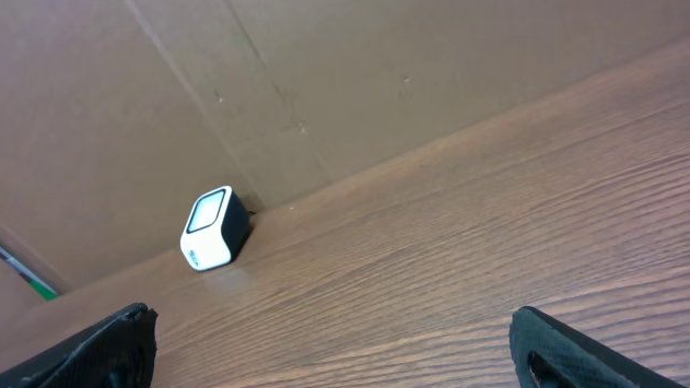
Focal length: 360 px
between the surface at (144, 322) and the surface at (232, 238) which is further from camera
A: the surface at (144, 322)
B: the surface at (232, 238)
B
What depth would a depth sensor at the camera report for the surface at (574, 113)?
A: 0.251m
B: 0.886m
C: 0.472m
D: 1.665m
C
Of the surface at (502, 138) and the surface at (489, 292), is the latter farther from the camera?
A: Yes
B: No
B
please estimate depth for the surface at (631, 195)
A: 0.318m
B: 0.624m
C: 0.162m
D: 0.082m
A
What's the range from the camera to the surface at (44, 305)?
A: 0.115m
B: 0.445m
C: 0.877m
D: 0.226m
C
